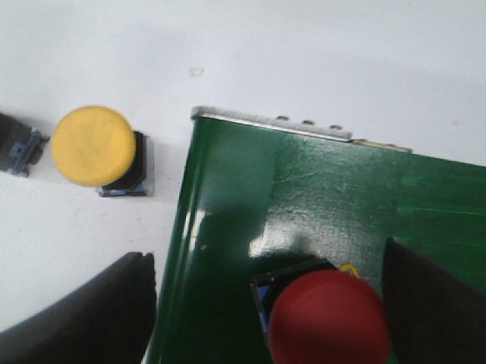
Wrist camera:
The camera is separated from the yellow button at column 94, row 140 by 193mm.
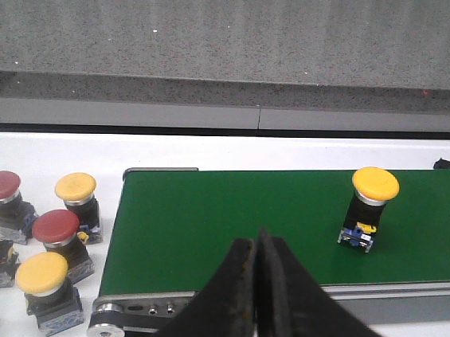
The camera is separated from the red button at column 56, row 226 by 350mm.
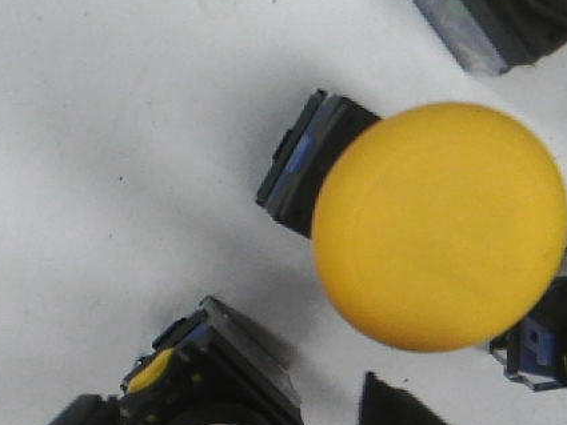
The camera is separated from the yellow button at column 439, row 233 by 96mm.
